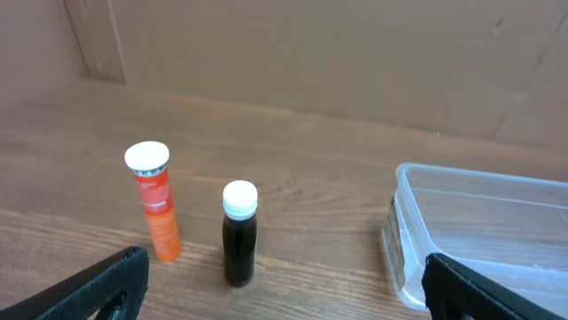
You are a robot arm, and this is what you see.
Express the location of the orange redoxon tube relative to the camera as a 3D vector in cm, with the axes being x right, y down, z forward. -11.5, -0.4, 23.7
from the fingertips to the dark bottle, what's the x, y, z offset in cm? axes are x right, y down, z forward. -3.8, -0.7, 15.3
